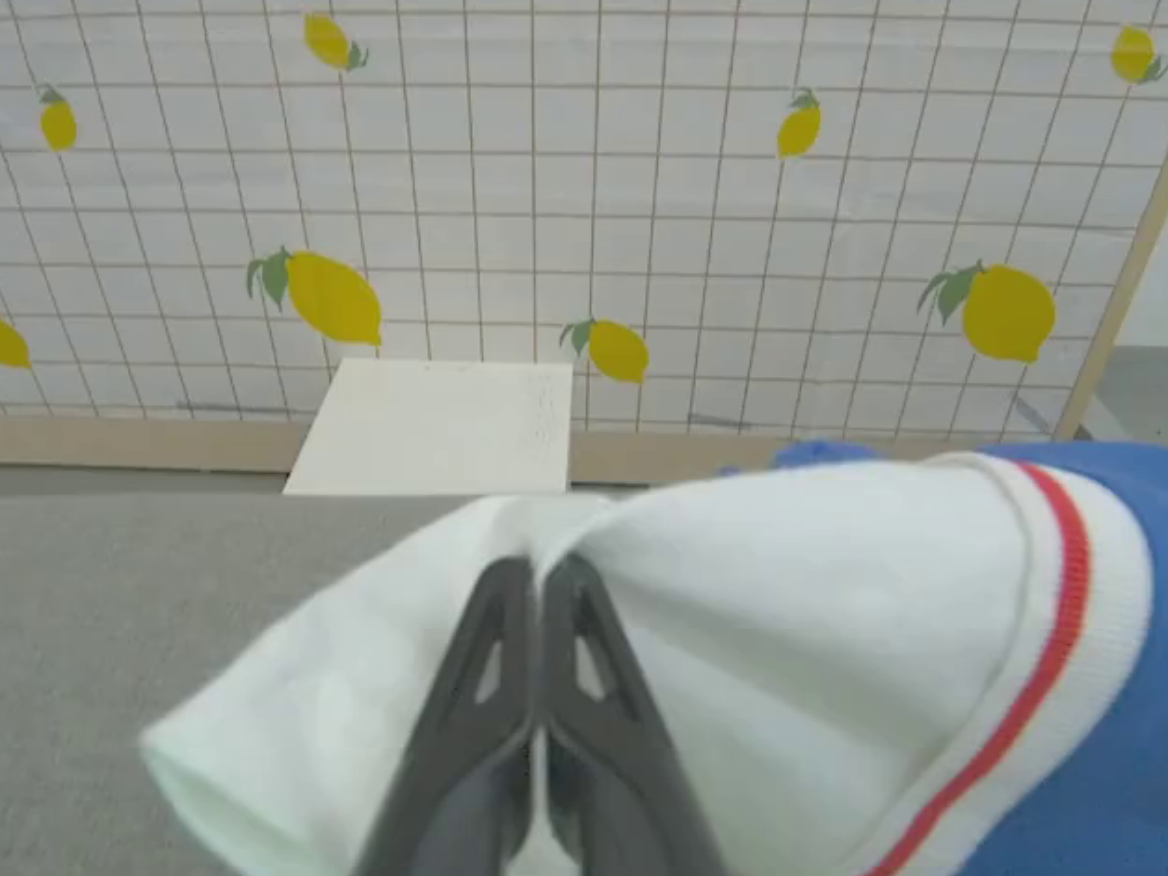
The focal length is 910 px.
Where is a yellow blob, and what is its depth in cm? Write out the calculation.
Location: (337, 305)
Opposite edges: (263, 257), (378, 326)
Span in pixels = √((378 - 263)² + (326 - 257)²) = 134 px
Real span ≈ 11.3 cm
Depth = focal length × real span / span in pixels = 910 × 11.3 / 134 = 76.7 cm
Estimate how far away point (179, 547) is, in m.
0.321
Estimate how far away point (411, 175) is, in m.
0.725
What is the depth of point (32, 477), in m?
0.937
